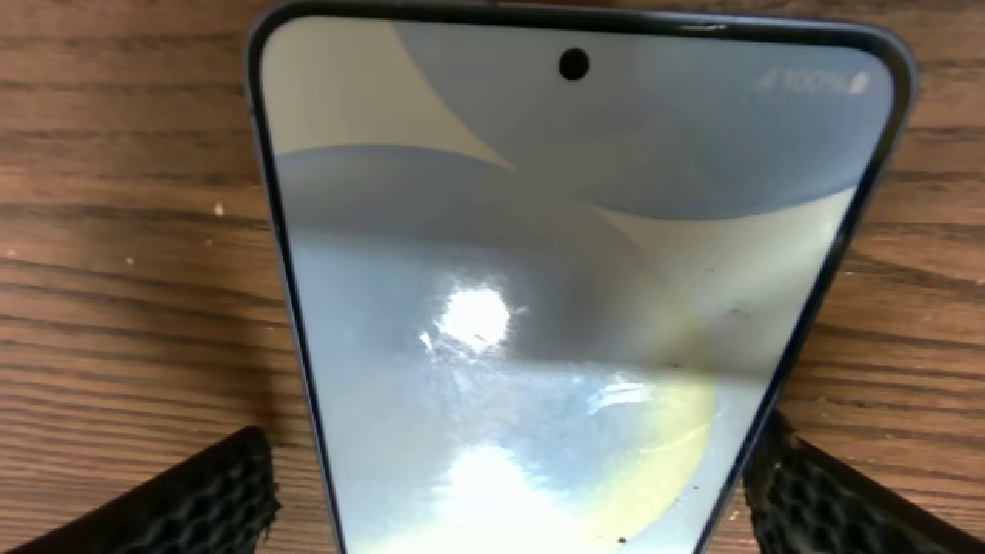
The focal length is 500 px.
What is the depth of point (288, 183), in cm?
7.0
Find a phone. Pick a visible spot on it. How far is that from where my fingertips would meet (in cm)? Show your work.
Where the fingertips would meet: at (488, 455), depth ~ 9.5 cm
Phone: at (570, 179), depth ~ 6.7 cm
Ahead = object depth - fingertip depth = 6.7 - 9.5 = -2.8 cm
Right of the fingertips ~ 1.1 cm
Down from the fingertips ~ -4.7 cm
Distance = sqrt(ahead**2 + right**2 + down**2) = sqrt((-2.8)**2 + 1.1**2 + (-4.7)**2) = 5.6 cm
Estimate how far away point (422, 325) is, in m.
0.08
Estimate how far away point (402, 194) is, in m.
0.07
